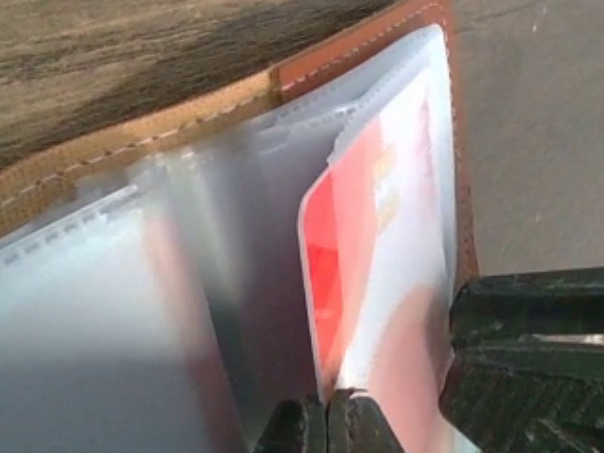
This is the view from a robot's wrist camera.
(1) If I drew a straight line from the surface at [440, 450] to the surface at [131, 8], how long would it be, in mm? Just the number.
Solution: 103
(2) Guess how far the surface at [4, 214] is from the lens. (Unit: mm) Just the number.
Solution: 75
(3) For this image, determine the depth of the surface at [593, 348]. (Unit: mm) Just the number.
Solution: 123
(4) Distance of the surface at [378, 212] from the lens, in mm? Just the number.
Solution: 109
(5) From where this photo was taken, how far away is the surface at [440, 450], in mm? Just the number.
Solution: 147
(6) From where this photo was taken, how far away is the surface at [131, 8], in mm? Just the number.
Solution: 87
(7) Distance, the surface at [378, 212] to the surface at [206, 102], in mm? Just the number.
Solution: 31
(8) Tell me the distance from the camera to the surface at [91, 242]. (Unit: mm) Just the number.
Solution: 80
